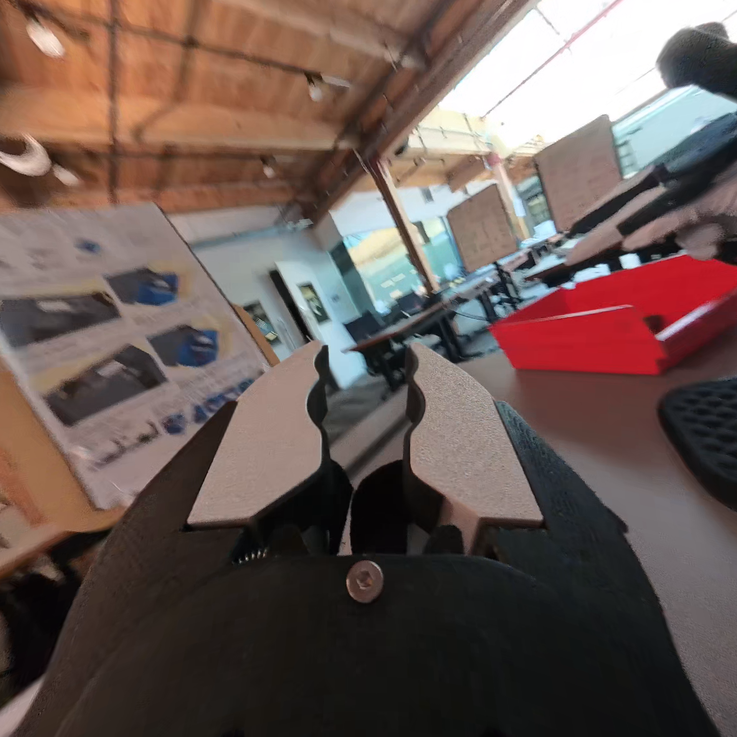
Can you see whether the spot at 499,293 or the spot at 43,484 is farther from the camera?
The spot at 499,293
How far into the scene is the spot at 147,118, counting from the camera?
Approx. 2.68 m
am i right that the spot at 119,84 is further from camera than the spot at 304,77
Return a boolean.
False
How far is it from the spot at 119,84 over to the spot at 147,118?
Approx. 0.24 m
